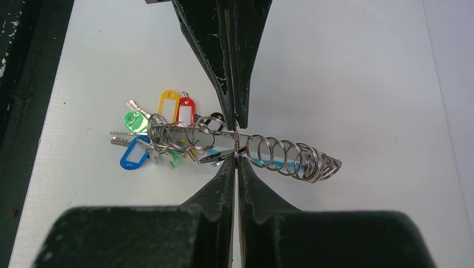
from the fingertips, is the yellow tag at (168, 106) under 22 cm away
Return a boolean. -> True
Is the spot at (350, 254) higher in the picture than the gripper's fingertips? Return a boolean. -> False
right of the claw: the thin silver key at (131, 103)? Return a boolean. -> False
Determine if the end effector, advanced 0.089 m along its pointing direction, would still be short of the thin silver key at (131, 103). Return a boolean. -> True
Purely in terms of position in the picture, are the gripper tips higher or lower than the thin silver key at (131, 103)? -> Lower
